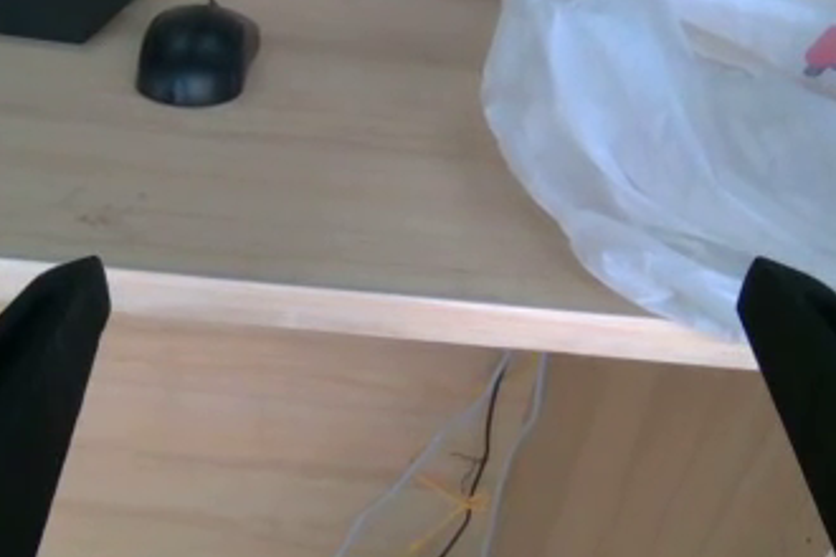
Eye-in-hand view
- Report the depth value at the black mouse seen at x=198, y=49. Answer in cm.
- The camera is 39.7 centimetres from the black mouse seen at x=198, y=49.
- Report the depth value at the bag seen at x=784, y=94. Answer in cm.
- The camera is 24.8 centimetres from the bag seen at x=784, y=94.
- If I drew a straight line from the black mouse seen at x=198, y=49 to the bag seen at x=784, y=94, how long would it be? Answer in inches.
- Approximately 10.3 inches.
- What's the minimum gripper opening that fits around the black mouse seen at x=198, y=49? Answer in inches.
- Something like 2.2 inches.
